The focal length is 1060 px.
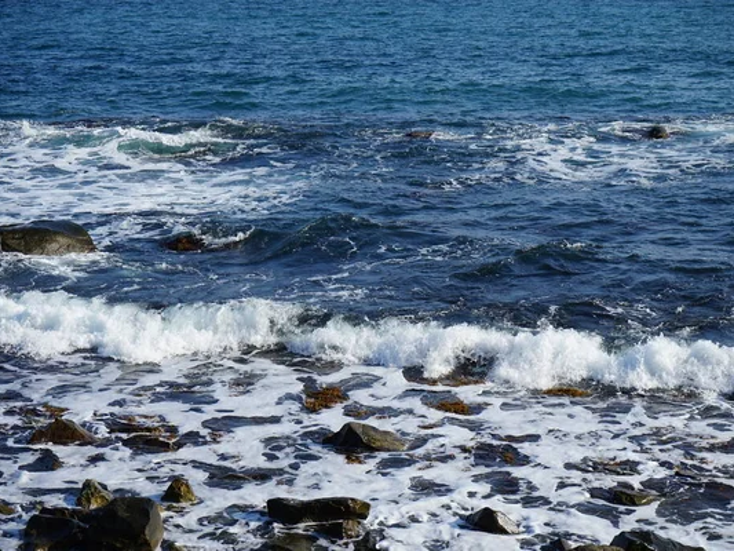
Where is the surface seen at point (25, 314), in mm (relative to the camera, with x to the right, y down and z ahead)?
(-5834, 670, 18043)

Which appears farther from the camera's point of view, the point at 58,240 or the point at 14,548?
the point at 58,240

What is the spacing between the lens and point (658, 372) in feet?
52.2

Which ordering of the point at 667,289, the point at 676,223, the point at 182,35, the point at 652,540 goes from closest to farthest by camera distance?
the point at 652,540 < the point at 667,289 < the point at 676,223 < the point at 182,35

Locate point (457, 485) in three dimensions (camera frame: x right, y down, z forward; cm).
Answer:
(105, 242, 1219)

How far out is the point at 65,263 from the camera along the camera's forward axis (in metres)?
21.0

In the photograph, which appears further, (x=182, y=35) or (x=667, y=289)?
(x=182, y=35)

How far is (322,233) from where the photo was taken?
22843 millimetres

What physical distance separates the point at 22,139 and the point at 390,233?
1530cm

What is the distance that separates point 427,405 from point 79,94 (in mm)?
29385

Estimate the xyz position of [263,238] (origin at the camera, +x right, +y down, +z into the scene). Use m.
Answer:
(-2.21, -0.78, 22.64)

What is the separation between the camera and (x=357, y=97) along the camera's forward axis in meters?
38.5

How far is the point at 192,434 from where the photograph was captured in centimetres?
1366

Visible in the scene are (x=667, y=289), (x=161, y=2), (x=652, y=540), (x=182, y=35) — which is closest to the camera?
(x=652, y=540)

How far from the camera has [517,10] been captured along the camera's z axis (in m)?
62.3

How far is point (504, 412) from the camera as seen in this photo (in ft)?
47.8

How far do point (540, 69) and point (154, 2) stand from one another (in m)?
34.4

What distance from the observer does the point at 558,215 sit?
2419 cm

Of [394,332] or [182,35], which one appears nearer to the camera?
[394,332]

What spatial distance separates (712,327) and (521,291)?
3.52 m

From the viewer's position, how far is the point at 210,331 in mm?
17655

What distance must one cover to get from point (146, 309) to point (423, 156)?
12.7 metres

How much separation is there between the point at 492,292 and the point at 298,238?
495 centimetres
